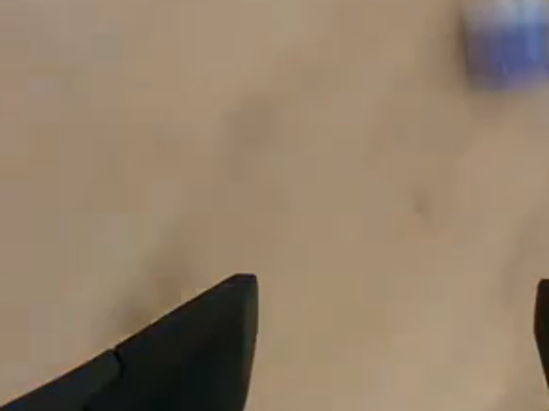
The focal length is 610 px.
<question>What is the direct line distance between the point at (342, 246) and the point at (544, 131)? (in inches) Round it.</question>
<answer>4</answer>
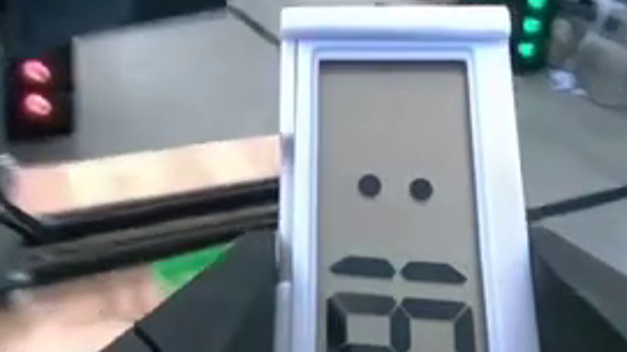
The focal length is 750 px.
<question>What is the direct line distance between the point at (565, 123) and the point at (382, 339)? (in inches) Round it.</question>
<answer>126</answer>
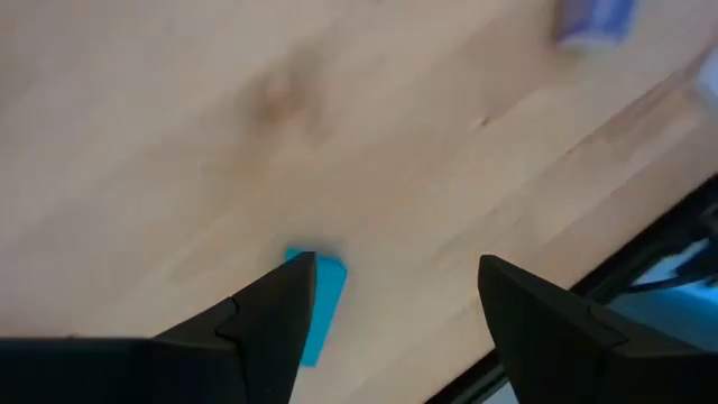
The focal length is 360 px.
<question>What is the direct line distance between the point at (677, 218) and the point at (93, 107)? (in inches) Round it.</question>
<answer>15</answer>
